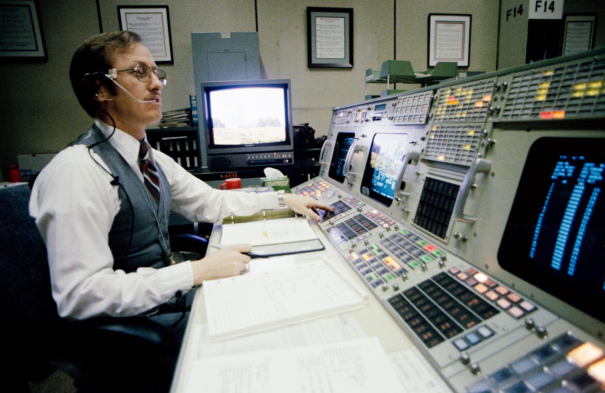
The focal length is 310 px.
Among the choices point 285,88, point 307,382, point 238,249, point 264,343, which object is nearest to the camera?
point 307,382

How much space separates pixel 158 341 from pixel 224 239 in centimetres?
47

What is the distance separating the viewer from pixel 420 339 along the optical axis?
548 mm

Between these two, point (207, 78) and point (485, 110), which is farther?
point (207, 78)

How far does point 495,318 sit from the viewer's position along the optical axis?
1.76 feet

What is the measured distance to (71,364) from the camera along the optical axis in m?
0.72

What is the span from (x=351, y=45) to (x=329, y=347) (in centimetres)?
286

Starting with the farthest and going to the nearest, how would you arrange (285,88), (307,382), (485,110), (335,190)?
(285,88), (335,190), (485,110), (307,382)

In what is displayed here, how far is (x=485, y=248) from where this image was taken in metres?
0.68

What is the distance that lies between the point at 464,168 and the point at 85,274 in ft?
3.17

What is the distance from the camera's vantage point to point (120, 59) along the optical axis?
1.00 m

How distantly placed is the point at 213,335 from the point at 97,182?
56 centimetres

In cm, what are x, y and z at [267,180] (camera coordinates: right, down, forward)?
(-18, -8, 165)

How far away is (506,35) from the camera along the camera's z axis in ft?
9.77

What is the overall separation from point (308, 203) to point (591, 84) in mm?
926

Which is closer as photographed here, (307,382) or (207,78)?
(307,382)

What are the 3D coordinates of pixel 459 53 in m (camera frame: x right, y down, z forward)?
(1.53, -1.39, 3.03)

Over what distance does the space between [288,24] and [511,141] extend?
2.59m

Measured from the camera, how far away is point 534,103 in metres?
0.62

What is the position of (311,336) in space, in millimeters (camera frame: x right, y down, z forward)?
(17, 268, 598)

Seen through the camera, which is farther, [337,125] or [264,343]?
[337,125]

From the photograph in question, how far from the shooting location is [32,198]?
840 millimetres

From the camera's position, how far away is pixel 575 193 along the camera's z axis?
534 millimetres
